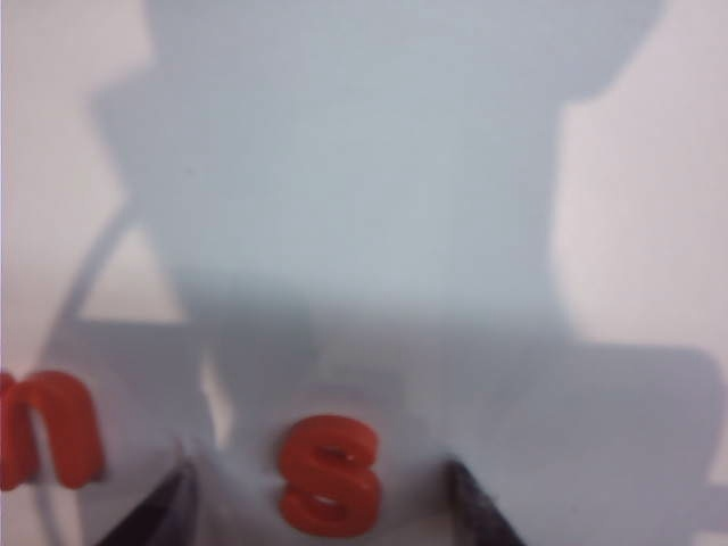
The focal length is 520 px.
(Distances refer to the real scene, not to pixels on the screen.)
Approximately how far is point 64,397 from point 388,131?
79 mm

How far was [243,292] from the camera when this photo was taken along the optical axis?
0.095m

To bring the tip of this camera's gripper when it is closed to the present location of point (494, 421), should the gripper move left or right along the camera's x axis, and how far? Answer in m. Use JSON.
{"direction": "right", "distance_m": 0.032}

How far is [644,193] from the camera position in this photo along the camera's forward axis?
3.35 inches

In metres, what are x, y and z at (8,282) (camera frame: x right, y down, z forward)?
(-0.069, 0.002, 0.099)

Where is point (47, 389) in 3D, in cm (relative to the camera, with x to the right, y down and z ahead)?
(-6.2, 2.3, 9.9)

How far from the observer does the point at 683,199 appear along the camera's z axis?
8.5 centimetres

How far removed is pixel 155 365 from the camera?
10.1 centimetres

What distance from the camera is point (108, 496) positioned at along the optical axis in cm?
10.9

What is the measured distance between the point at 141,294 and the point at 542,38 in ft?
0.269

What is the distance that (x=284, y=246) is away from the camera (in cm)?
9.3

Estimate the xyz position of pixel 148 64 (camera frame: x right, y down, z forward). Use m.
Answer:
(-0.037, -0.035, 0.087)

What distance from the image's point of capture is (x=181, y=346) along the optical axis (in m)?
0.099

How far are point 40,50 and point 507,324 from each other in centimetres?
9.3

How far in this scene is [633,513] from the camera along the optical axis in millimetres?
100

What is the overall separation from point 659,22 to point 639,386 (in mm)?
61

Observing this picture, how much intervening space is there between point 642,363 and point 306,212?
0.214 feet

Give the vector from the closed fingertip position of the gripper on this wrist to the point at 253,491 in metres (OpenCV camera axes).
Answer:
(-0.015, 0.008, 0.010)

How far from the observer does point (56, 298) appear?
0.324ft

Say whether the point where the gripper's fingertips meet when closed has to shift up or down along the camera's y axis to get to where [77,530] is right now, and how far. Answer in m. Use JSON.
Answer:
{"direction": "down", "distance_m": 0.019}

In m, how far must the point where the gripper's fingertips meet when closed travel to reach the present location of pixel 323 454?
0.004
